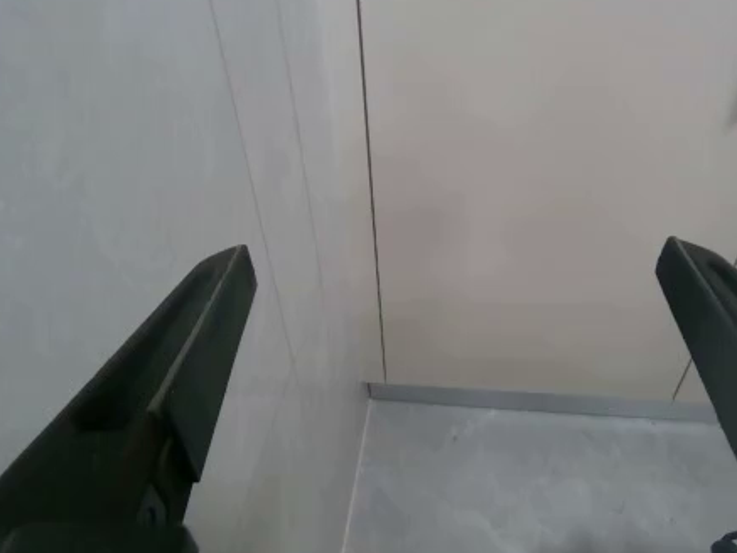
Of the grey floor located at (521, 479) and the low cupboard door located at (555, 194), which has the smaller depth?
the low cupboard door
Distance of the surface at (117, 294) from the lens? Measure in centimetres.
20.7 centimetres
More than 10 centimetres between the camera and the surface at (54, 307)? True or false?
true
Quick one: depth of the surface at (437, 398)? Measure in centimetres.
85.9 centimetres
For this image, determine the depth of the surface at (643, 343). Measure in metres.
0.661 metres
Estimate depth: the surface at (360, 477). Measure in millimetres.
788 millimetres
